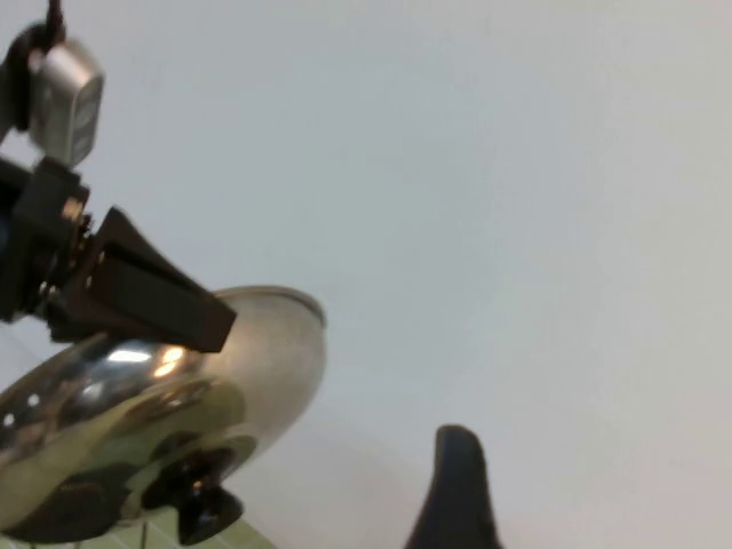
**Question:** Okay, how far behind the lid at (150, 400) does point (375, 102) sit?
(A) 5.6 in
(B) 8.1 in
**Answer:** (B)

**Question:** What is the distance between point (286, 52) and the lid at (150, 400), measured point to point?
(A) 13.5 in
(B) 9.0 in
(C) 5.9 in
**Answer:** (A)

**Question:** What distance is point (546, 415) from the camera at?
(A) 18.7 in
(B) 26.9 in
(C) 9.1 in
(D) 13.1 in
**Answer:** (A)

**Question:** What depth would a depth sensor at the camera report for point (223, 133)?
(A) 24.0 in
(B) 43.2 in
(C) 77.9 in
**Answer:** (A)

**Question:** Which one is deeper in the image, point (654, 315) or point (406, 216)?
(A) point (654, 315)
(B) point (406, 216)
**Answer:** (B)

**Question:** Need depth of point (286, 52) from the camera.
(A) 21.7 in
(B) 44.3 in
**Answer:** (A)

